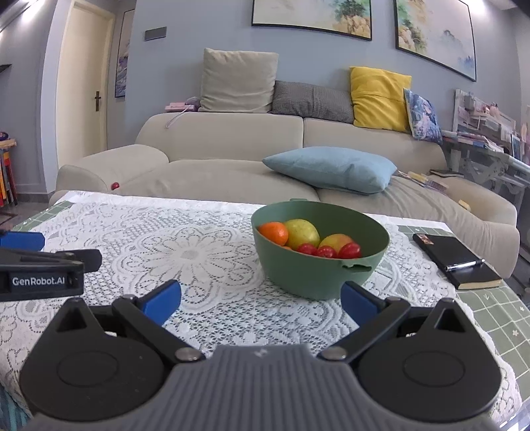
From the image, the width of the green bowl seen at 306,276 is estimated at 154 millimeters.
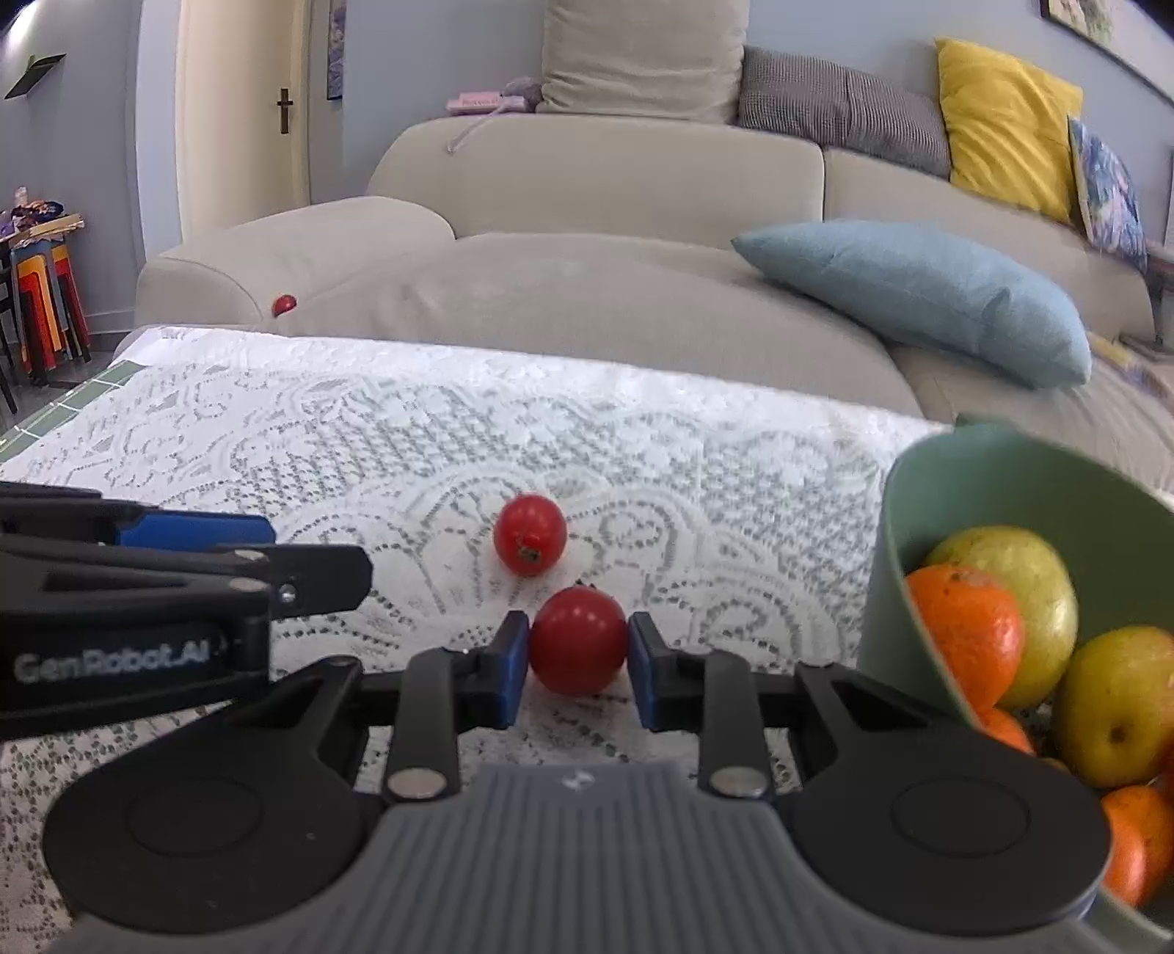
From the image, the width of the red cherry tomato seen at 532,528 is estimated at 27 millimeters.
